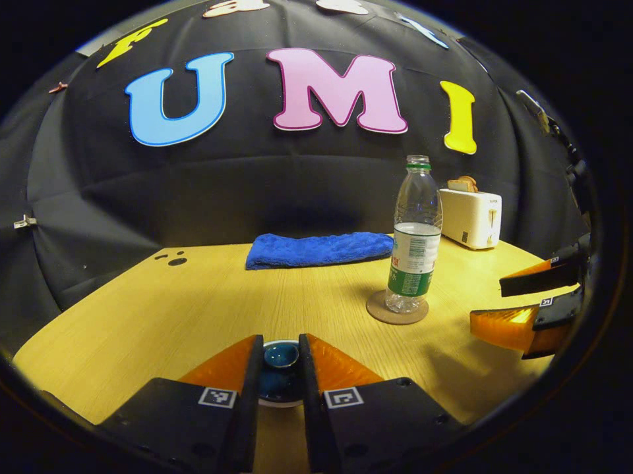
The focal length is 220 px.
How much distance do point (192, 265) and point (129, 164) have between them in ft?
1.31

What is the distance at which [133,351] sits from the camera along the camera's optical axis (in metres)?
0.14

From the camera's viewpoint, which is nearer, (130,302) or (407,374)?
(407,374)

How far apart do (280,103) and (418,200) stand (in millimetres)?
429

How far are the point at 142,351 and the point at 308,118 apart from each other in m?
0.60

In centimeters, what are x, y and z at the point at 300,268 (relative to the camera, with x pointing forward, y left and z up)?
(43.4, 3.3, -7.5)

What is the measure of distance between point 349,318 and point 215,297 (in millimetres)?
219

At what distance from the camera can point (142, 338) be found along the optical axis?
175 mm

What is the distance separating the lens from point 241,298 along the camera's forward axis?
31.1 cm

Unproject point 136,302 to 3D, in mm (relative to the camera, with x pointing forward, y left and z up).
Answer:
(254, 316, -138)

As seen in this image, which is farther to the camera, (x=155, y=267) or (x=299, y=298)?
(x=155, y=267)

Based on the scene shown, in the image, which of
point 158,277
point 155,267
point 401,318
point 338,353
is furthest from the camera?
point 155,267

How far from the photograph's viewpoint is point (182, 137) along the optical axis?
0.39 meters

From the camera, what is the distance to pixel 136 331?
183 mm

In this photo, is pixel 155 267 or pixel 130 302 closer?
pixel 130 302

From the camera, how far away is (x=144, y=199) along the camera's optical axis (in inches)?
17.62

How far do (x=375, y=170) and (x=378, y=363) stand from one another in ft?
1.61

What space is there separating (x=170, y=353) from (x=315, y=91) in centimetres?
64.2

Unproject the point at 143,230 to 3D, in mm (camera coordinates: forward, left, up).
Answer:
(488, 532, 27)

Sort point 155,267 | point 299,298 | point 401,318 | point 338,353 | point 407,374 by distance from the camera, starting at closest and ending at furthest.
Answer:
point 338,353 → point 407,374 → point 401,318 → point 299,298 → point 155,267

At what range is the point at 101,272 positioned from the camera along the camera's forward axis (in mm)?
415

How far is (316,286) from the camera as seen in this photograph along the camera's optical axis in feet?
1.15

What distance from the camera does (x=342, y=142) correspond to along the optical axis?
47.7cm
